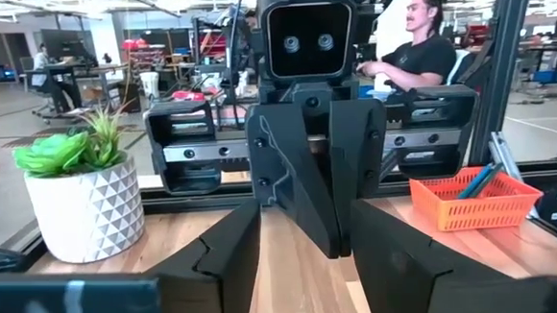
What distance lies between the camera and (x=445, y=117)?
0.569 feet

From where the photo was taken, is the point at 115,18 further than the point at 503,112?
Yes

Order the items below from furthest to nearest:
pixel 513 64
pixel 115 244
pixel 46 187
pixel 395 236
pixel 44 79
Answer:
pixel 44 79, pixel 513 64, pixel 115 244, pixel 46 187, pixel 395 236

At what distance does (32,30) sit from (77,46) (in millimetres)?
643

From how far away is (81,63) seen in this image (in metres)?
4.427

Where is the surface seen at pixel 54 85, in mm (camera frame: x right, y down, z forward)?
(-3193, -1004, 4430)

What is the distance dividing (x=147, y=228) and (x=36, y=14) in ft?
17.668

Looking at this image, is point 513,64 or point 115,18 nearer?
point 513,64

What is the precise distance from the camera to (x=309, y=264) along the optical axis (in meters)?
0.399

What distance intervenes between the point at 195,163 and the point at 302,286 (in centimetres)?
24.4

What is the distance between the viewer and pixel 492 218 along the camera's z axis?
1.452ft

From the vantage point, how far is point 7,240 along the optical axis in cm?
200.7

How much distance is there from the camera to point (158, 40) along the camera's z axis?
14.710 ft

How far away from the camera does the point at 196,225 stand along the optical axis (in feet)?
1.647

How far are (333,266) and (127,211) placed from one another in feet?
0.964

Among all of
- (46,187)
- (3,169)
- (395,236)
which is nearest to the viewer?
(395,236)

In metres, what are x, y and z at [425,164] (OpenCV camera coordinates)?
(0.084, 0.005, 0.176)

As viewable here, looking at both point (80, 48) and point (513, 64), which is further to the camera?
point (80, 48)

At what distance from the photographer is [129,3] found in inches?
178.20

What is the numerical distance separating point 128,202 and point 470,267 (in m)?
0.455

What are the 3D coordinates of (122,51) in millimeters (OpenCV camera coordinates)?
(-2251, -1516, 4500)

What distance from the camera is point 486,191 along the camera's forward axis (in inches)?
20.50

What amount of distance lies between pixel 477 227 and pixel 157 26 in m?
4.940
